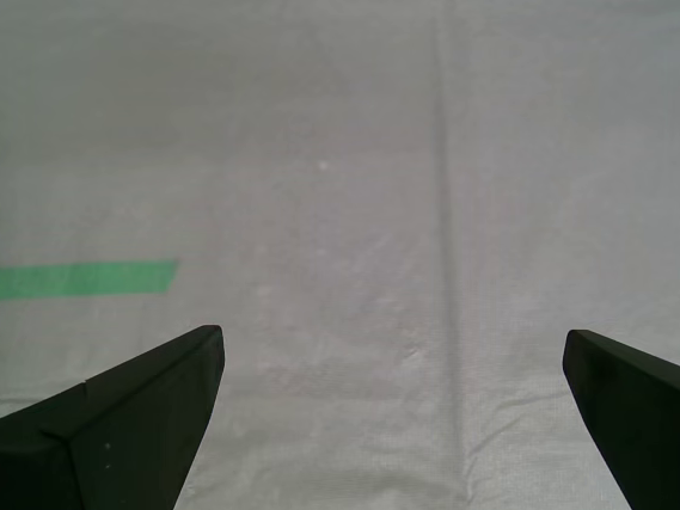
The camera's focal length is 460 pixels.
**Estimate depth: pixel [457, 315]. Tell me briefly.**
27.1 cm, roughly.

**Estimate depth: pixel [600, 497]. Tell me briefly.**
26.5 cm, roughly.

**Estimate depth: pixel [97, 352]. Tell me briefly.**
27.3 cm, roughly.

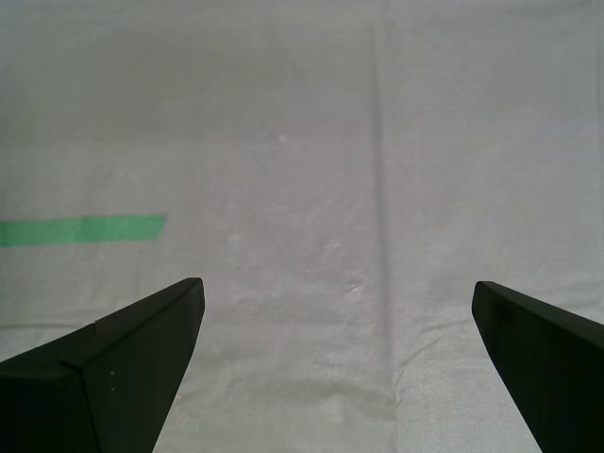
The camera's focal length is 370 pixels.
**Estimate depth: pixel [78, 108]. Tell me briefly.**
26.8 cm, roughly.

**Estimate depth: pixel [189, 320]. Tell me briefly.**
9.4 cm, roughly.

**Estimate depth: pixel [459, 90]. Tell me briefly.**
27.4 cm, roughly.

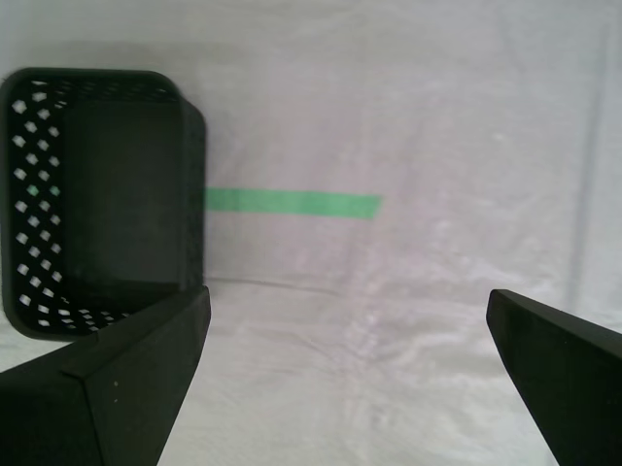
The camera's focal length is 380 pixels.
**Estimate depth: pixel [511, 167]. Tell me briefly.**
29.7 cm, roughly.

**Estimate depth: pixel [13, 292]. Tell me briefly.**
27.2 cm, roughly.

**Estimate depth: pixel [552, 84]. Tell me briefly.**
28.8 cm, roughly.

